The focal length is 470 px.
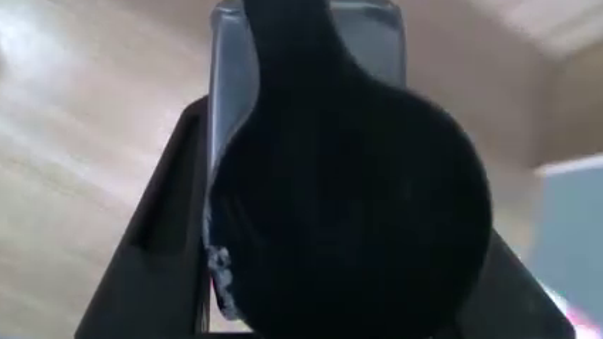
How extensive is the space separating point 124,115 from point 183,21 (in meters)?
0.091

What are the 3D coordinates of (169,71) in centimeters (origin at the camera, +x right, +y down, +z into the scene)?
(-10.2, -7.5, 34.4)

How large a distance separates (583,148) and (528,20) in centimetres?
13.2

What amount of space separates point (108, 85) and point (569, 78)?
396mm

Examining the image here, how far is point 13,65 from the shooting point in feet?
0.994

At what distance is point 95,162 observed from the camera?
0.316 meters

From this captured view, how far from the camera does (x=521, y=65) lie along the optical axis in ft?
1.516

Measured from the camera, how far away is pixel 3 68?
0.300m

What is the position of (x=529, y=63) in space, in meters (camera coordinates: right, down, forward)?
(0.217, -0.103, 0.466)

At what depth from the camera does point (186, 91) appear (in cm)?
34.6

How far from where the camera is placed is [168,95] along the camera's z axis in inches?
13.41

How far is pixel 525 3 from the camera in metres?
0.432

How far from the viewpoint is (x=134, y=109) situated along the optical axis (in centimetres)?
33.0

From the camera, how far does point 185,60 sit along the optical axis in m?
0.350

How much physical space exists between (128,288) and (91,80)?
288mm

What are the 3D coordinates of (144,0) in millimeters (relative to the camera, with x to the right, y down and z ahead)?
(-124, -133, 345)

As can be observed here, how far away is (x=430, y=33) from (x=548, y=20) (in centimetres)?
10.5

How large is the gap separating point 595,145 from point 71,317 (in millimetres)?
406
